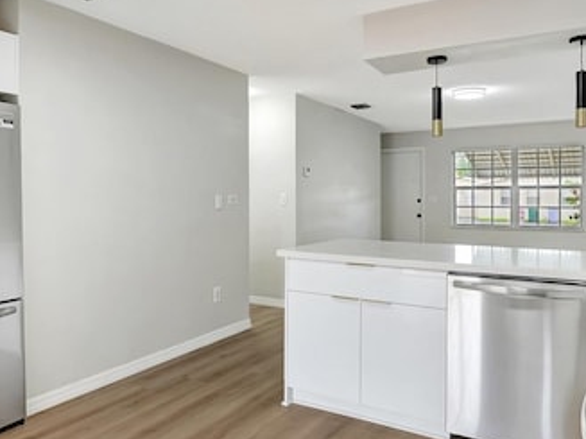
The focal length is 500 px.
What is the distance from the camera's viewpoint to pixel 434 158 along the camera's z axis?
840cm

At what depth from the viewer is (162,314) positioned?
373 centimetres

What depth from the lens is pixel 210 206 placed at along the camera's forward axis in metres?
4.22

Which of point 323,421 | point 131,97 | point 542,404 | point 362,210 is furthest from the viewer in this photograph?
point 362,210

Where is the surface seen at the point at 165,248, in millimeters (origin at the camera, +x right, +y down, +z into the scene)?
(-982, 211, 3763)

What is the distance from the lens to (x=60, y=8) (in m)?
2.89

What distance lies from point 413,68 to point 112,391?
9.77 feet

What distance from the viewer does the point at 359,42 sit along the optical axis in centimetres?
363

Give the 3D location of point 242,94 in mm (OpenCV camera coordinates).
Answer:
(-477, -1176, 4541)

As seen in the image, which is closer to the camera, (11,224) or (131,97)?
(11,224)

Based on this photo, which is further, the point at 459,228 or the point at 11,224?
the point at 459,228

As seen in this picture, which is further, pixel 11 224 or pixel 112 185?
pixel 112 185

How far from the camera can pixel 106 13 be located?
301 cm

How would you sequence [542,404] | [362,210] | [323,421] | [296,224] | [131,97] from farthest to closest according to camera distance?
[362,210] > [296,224] > [131,97] > [323,421] > [542,404]

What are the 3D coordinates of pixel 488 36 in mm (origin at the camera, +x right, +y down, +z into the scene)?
(1121, -1063, 2873)

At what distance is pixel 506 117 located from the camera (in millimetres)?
7184

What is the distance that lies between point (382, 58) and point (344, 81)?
1679 mm

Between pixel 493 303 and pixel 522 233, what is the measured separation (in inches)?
244

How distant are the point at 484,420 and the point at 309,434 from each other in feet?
2.85

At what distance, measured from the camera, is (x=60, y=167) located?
2937mm

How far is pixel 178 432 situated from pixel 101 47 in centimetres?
240

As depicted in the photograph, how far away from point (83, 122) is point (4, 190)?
714 mm

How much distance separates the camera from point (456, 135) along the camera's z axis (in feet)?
27.0
